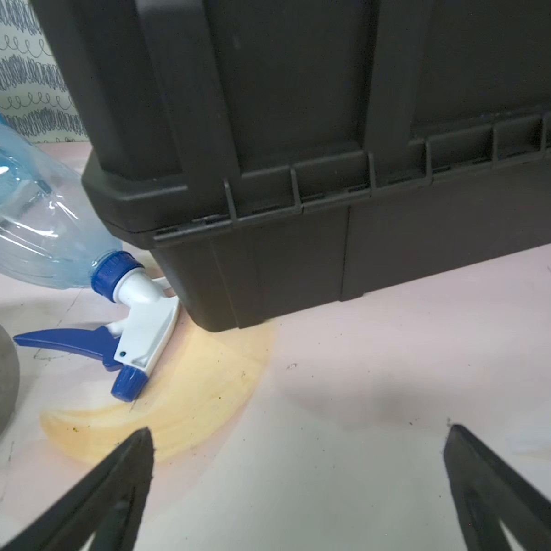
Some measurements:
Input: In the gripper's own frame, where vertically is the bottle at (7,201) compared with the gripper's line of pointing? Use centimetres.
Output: 3.7 up
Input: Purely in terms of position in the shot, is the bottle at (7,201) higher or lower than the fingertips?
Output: higher
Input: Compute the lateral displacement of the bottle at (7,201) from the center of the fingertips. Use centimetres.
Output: 18.3 to the left
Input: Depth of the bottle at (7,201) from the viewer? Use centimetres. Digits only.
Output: 19.4
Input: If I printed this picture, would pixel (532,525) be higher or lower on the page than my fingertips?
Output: lower
